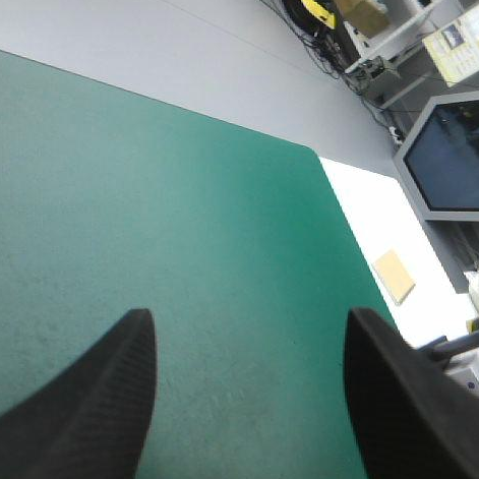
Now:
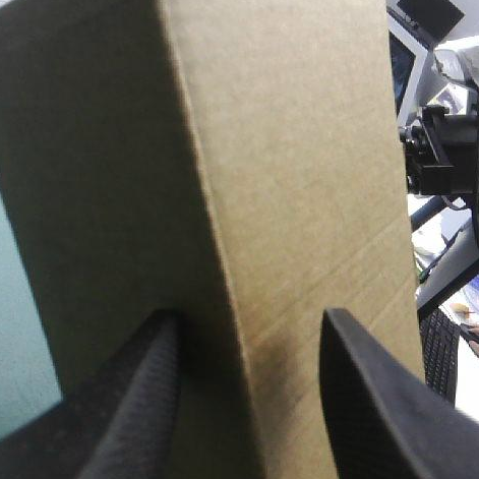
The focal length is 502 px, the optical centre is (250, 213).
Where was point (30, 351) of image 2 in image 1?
[181, 342]
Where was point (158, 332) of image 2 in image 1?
on the gripper
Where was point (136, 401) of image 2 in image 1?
on the gripper
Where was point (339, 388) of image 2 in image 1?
on the gripper
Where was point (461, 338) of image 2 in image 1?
out of view
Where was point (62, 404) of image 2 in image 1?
on the gripper
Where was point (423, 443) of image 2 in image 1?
on the gripper
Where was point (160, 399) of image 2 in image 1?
on the gripper
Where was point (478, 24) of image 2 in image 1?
out of view
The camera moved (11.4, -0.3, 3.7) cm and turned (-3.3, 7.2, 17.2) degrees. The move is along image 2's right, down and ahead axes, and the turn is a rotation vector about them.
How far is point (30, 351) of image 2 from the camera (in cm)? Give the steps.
Match in image 1: (181, 342)
Lens distortion: small
With the camera's turn undone = (181, 342) rotated by (3.3, -7.2, -17.2) degrees = (155, 338)
Disparity in x = 155 - 30 = 125 px
Pixels from centre = 155 - 250 = -95 px
Depth = (focal length · move right - pixels from centre · move ahead) / disparity = (502 · 11.4 - (-95) · 3.7) / 125 = (5722.8 - (-351.5)) / 125 = 6074.3 / 125 = 48.6 cm
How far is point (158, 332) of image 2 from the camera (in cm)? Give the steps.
Match in image 1: it moves with the camera, so can't triangulate
Estimated depth ≈ 10.2 cm
